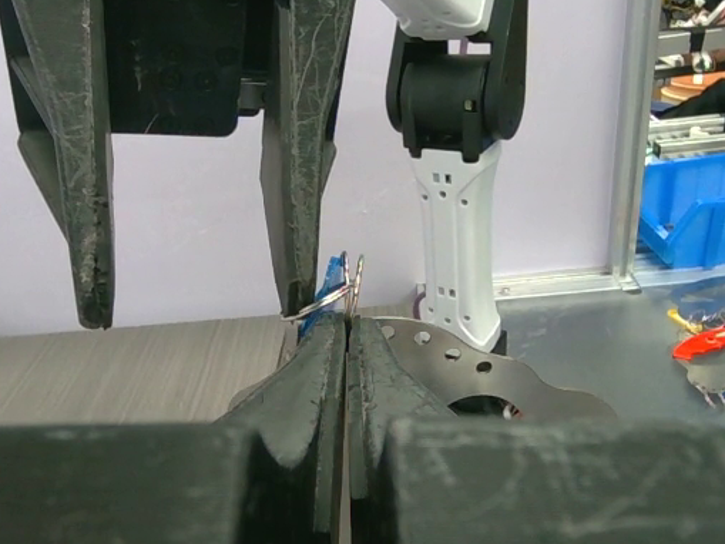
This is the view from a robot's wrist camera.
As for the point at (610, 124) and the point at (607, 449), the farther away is the point at (610, 124).
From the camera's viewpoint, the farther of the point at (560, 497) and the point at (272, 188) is the point at (272, 188).
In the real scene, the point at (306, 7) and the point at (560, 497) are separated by 0.126 m, point to point.
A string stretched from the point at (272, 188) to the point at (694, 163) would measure 0.975 m.
